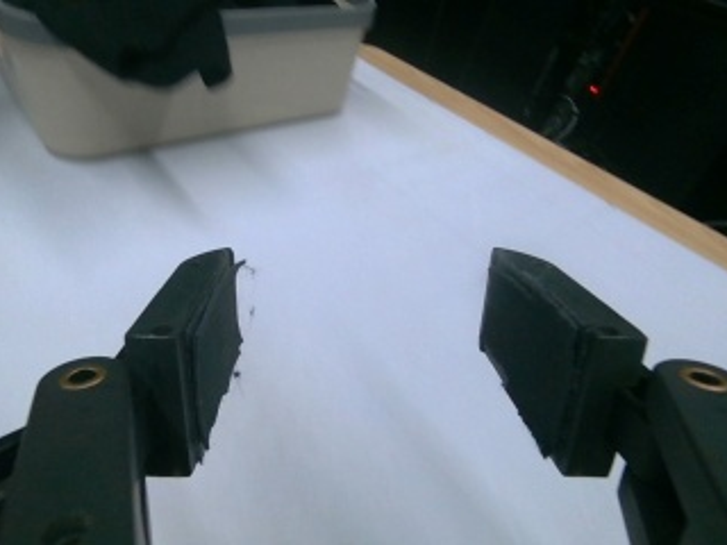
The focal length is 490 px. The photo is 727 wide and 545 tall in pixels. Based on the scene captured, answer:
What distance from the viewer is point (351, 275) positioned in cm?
27.7

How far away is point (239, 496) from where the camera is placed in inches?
6.92

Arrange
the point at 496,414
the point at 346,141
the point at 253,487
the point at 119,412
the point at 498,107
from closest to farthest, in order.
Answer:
the point at 119,412, the point at 253,487, the point at 496,414, the point at 346,141, the point at 498,107

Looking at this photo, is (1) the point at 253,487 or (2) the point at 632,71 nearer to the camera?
(1) the point at 253,487

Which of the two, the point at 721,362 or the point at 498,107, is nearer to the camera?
the point at 721,362

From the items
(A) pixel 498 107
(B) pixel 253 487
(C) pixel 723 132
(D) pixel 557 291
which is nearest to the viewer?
(D) pixel 557 291

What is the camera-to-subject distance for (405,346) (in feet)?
0.81

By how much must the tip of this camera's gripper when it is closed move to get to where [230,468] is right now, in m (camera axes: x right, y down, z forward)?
(-0.049, 0.066, 0.070)

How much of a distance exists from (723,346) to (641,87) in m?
1.56

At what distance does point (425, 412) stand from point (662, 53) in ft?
5.58

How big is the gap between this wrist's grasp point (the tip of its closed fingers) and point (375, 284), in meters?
0.16

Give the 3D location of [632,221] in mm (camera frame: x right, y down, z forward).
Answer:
(202, -39, 389)

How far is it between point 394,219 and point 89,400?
27.6 cm

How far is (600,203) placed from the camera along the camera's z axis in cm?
40.2

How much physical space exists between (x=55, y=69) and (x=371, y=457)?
0.27m

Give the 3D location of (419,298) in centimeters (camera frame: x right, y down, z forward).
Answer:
(3.0, 1.4, 27.5)

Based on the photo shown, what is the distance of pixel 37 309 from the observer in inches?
8.46

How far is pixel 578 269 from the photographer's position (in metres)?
0.33

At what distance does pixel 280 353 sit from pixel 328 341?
0.02 m

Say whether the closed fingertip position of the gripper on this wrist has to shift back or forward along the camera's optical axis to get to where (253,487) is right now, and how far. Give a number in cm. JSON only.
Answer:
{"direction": "forward", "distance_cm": 6.6}

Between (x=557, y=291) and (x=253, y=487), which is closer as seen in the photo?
(x=557, y=291)

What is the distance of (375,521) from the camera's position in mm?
181

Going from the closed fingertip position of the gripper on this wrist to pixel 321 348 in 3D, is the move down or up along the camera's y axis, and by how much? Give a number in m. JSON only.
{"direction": "down", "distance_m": 0.028}

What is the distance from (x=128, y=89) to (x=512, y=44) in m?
1.38

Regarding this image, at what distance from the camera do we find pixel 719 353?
294mm

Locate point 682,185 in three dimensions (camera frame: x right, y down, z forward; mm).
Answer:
(905, -249, 1479)

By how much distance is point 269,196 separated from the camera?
1.042 feet
